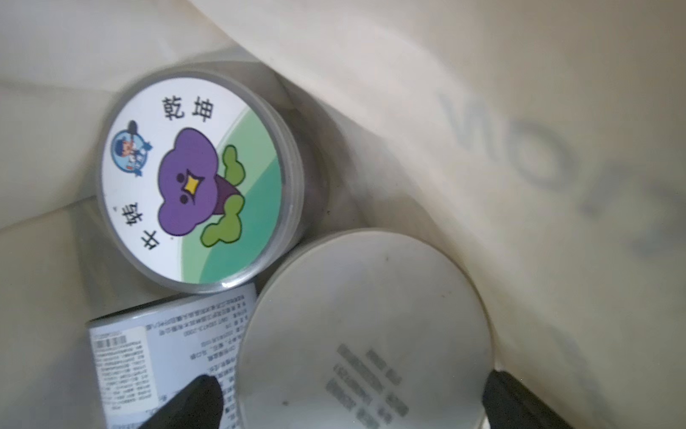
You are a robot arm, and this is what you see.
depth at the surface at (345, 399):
7.9 centimetres.
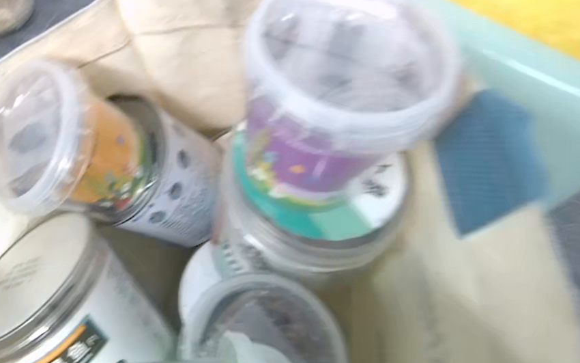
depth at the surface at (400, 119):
15.7 centimetres.
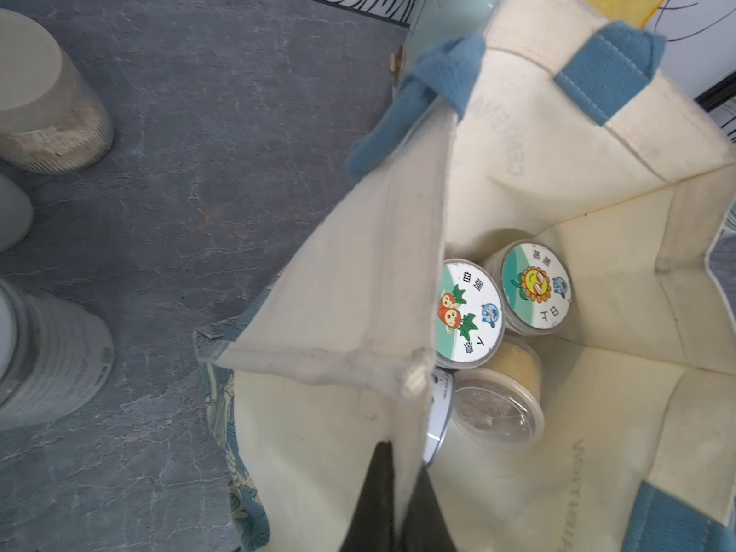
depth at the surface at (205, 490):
25.3 centimetres.
